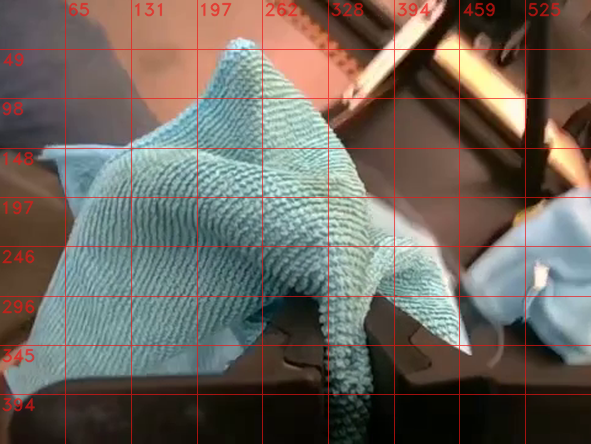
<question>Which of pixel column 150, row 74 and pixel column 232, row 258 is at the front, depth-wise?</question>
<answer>pixel column 232, row 258</answer>
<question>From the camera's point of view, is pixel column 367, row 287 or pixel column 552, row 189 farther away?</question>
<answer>pixel column 552, row 189</answer>
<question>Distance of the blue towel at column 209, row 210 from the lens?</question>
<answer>9.4 cm</answer>
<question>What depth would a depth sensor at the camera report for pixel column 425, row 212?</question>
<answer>44.3 cm</answer>
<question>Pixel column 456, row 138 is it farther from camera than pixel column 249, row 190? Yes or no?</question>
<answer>yes</answer>
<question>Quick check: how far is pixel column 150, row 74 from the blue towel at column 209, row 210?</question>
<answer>147.3 cm</answer>
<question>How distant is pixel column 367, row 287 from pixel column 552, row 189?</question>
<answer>52.2 cm</answer>
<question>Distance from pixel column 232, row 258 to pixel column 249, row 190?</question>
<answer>1.8 cm</answer>
